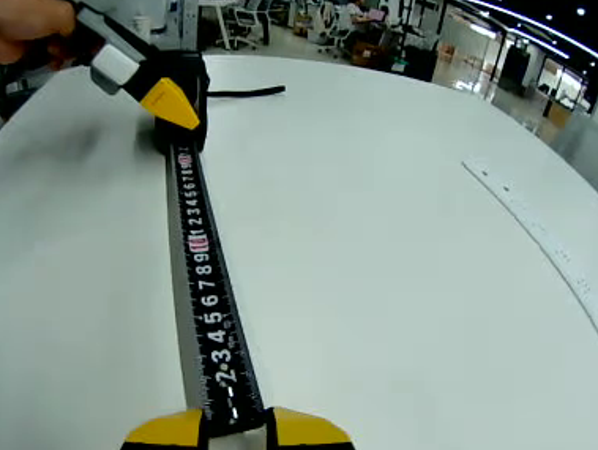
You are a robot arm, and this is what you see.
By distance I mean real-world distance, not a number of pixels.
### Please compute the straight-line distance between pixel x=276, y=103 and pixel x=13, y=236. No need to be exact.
approximately 34 cm

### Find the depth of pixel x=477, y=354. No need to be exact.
approximately 18 cm

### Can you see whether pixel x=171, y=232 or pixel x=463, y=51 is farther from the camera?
pixel x=463, y=51

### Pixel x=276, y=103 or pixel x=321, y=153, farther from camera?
pixel x=276, y=103

